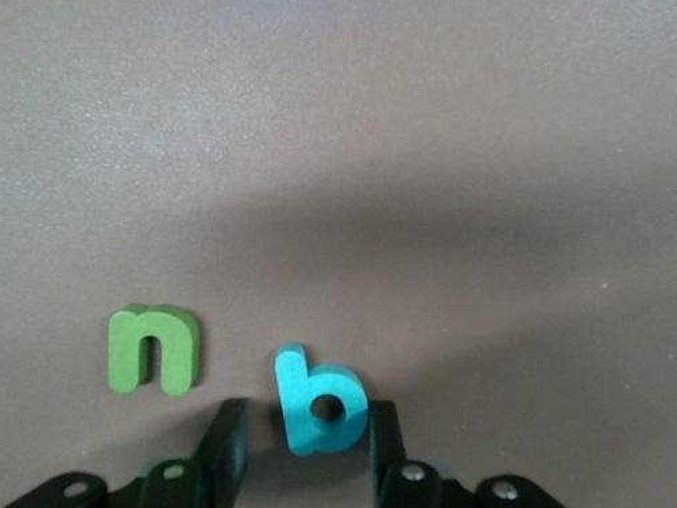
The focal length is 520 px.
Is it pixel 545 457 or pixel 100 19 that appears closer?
pixel 100 19

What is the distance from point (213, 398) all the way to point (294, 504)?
0.043 metres

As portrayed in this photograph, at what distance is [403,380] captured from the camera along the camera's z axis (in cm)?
15.9

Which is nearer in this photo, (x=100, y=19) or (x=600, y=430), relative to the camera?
(x=100, y=19)

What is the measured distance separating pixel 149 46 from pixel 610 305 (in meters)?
0.155

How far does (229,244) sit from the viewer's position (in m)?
0.151

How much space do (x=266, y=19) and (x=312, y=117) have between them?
1.17 inches

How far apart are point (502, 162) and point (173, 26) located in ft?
0.330

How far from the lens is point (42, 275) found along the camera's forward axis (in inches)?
5.92

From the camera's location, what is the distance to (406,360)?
0.158m

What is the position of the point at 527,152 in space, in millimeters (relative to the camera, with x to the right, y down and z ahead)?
(55, -30, 151)

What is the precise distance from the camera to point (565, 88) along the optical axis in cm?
14.9

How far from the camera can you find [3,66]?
0.142 meters

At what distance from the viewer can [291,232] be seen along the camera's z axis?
15.2 cm

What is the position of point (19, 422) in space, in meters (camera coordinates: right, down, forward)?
(-0.095, 0.050, 0.156)

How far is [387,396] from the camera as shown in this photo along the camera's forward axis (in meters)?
0.160

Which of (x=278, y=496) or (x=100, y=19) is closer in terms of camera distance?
(x=100, y=19)

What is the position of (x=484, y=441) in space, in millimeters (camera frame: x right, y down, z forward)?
(46, 59, 163)

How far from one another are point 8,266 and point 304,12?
0.363 ft

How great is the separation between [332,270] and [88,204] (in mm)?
72

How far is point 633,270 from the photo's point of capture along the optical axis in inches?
6.19
